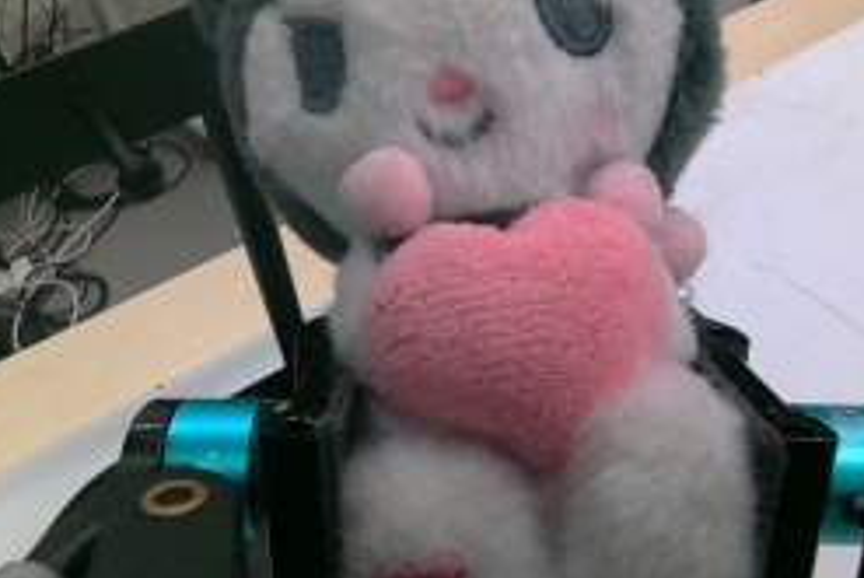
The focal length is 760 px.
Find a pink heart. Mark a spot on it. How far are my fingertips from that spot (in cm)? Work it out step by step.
Where the fingertips would meet: pixel (505, 383), depth ≈ 11.4 cm
Pink heart: pixel (515, 317), depth ≈ 7.3 cm
Ahead = object depth - fingertip depth = 7.3 - 11.4 = -4.1 cm
Right of the fingertips ≈ -0.2 cm
Down from the fingertips ≈ -0.9 cm
Total distance = √(ahead² + right² + down²) = √((-4.1)² + (-0.2)² + (-0.9)²) = 4.2 cm
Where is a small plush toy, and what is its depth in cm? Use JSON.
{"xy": [473, 57], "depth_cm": 8.1}
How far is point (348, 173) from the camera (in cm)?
8.5
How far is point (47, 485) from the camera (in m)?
0.319
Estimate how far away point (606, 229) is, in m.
0.077
